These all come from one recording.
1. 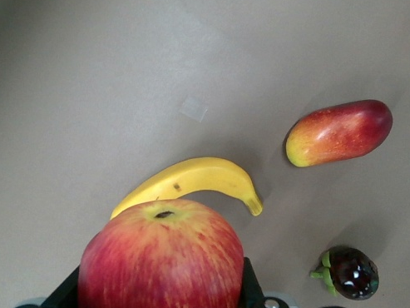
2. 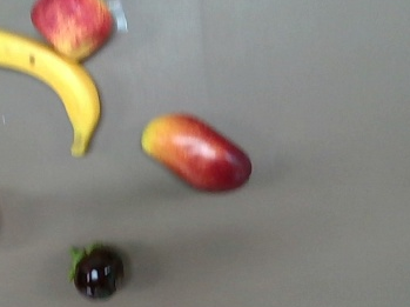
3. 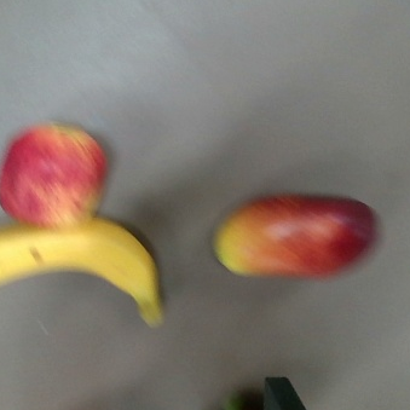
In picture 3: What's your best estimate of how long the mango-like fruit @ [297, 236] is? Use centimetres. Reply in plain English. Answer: Estimated 12.0 cm.
